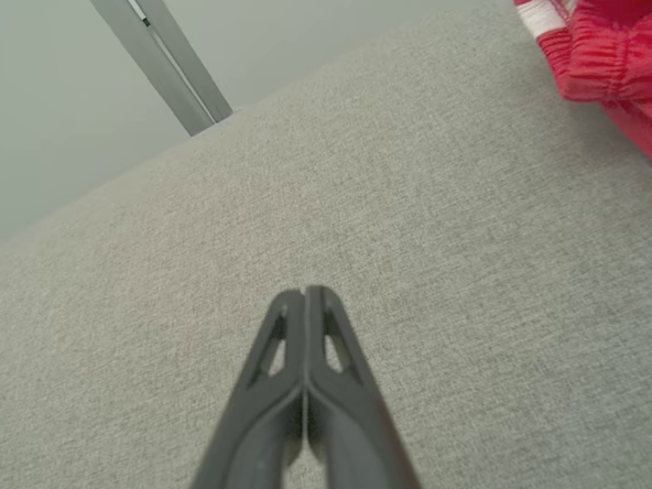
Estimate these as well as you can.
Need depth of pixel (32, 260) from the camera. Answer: That's 401 mm.
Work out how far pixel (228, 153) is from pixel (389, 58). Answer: roughly 126 mm
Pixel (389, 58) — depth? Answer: Depth: 372 mm.
